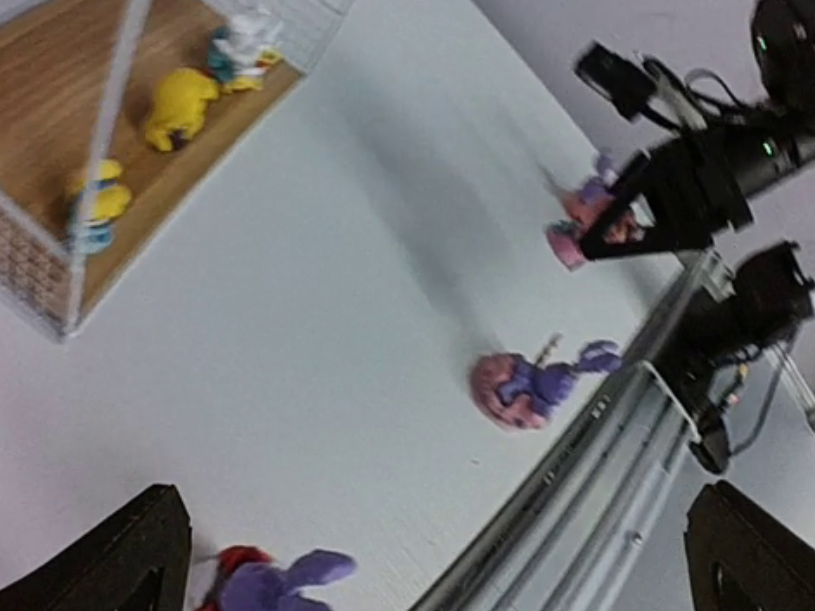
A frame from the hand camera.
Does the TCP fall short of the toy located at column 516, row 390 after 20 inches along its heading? no
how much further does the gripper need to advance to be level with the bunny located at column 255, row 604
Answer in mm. around 43 millimetres
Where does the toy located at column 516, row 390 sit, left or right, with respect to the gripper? right
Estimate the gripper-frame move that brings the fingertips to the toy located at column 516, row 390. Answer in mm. right 52 millimetres, down 185 millimetres and forward 247 millimetres
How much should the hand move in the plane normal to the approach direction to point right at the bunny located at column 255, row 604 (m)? left 0.070 metres and down 0.121 metres
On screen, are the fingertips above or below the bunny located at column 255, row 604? above
